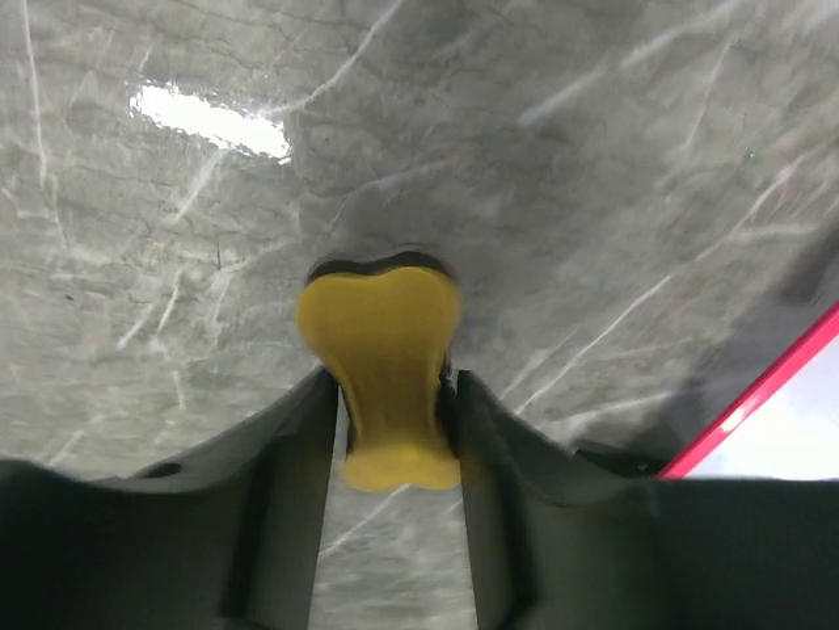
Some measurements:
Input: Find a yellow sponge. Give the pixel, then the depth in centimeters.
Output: x=378, y=322, 14 centimeters
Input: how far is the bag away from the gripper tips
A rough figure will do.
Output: I don't see the bag anywhere in the frame.
